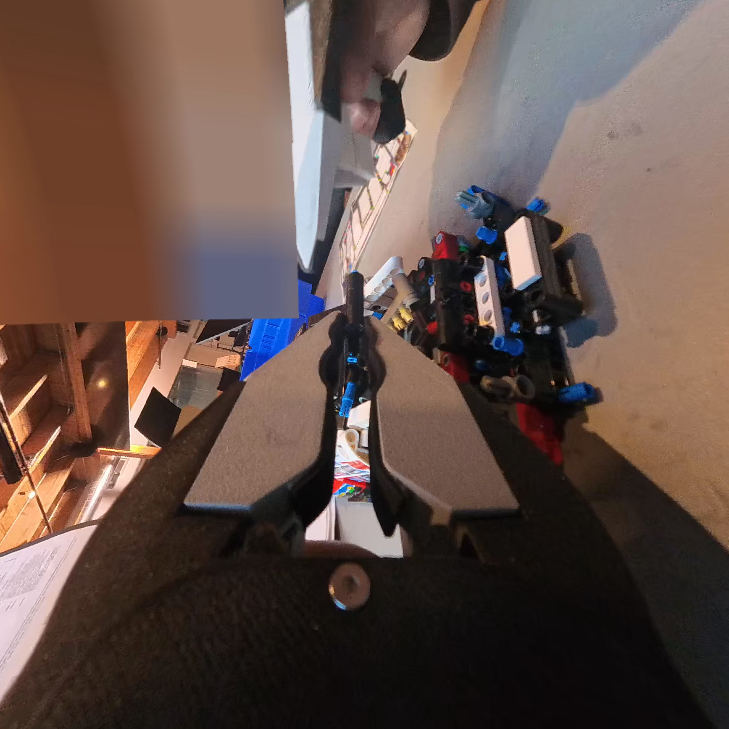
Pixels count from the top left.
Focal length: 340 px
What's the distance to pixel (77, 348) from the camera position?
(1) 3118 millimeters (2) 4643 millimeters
(2) 4643 millimeters
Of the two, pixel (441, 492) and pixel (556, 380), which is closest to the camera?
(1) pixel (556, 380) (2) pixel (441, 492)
(2) pixel (441, 492)
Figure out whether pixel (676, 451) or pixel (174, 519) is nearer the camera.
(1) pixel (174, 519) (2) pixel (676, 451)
(1) pixel (174, 519)
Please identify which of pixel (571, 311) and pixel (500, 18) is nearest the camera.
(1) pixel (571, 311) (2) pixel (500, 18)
(1) pixel (571, 311)
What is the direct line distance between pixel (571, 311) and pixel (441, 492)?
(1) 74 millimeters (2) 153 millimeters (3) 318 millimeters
(1) 74 millimeters
